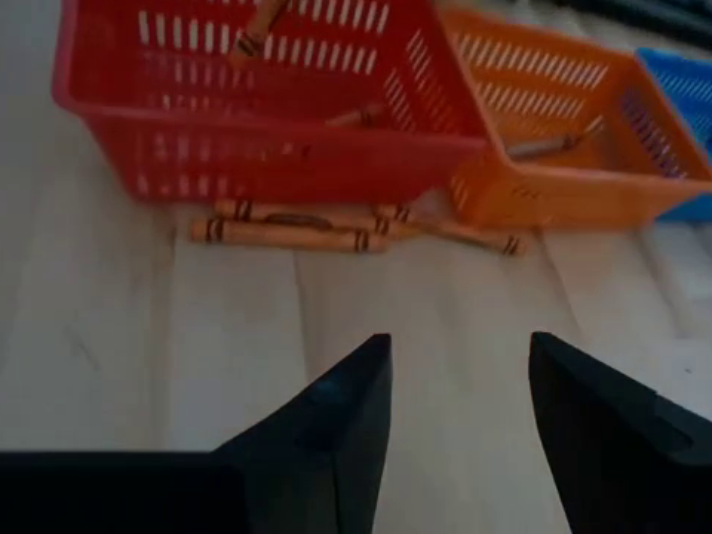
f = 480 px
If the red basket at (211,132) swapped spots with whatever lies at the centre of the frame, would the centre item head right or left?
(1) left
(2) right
(1) left
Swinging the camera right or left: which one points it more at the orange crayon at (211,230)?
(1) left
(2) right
(1) left
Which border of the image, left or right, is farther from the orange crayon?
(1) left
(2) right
(2) right
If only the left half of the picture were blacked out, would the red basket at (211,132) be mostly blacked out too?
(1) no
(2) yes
(2) yes
